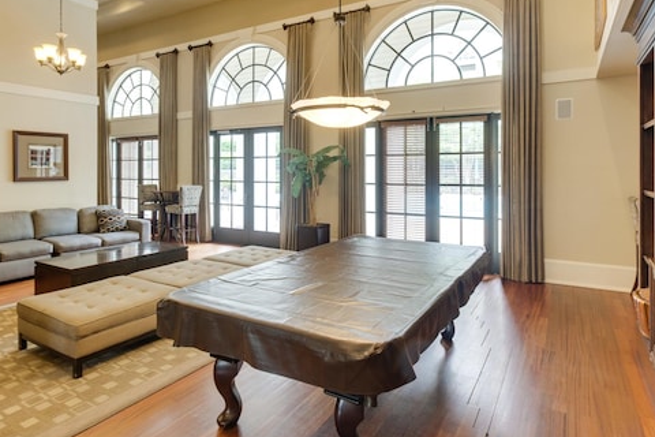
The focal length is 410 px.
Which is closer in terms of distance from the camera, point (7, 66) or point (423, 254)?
point (423, 254)

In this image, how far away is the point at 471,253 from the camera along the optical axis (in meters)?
3.17

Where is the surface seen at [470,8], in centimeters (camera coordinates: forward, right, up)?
(545, 194, 286)

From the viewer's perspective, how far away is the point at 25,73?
611cm

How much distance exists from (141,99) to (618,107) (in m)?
8.93

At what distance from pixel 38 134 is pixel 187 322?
19.7 ft

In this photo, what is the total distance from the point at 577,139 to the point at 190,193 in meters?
6.23

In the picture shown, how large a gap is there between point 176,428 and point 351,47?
5609 millimetres

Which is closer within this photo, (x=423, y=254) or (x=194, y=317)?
(x=194, y=317)

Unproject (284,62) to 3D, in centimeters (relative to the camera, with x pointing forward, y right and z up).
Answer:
(729, -78, 283)

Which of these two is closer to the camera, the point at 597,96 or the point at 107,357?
the point at 107,357

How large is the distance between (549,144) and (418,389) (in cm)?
384

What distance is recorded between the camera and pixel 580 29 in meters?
4.82

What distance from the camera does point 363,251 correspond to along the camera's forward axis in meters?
3.30

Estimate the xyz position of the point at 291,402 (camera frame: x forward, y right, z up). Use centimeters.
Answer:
(255, -22, -110)

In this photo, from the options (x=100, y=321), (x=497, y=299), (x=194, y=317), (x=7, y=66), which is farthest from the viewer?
(x=7, y=66)

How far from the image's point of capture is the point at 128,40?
9.20 meters

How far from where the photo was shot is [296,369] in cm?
171

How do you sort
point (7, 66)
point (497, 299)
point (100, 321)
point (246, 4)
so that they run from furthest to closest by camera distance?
point (246, 4)
point (7, 66)
point (497, 299)
point (100, 321)

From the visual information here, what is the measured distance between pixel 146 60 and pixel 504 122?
24.9 feet

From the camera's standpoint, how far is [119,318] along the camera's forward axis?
2.96 m

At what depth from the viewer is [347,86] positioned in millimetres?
6272

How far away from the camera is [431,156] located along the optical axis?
5797 mm
